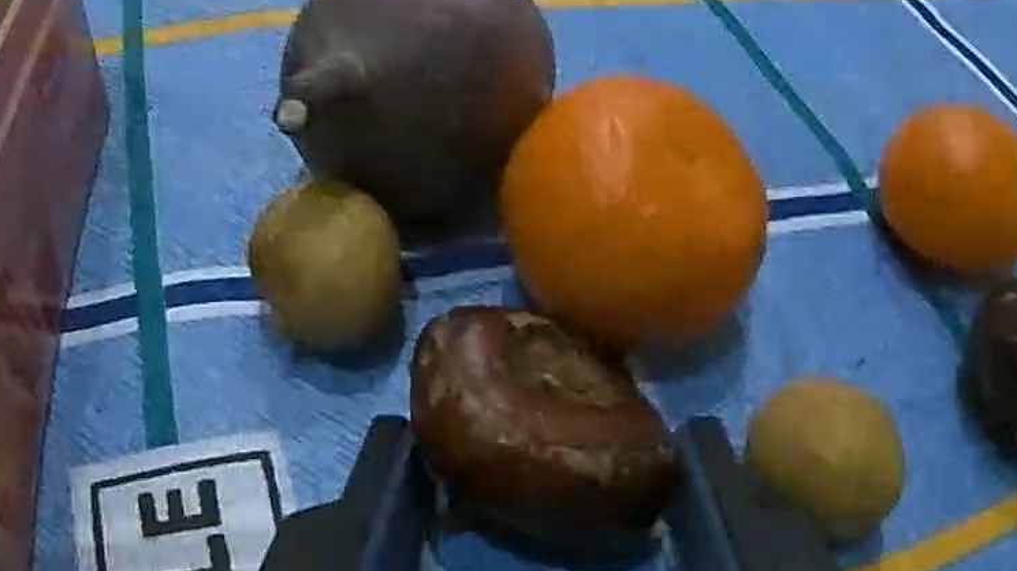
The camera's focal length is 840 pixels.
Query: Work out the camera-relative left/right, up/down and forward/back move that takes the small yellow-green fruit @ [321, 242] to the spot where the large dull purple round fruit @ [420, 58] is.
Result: right 1.5 centimetres, then up 3.0 centimetres, then forward 0.4 centimetres
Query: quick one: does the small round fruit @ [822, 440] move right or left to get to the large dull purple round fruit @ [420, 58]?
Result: left
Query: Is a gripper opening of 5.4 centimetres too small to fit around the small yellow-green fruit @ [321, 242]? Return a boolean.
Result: false
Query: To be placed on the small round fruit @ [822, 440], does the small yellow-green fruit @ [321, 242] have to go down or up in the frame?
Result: down
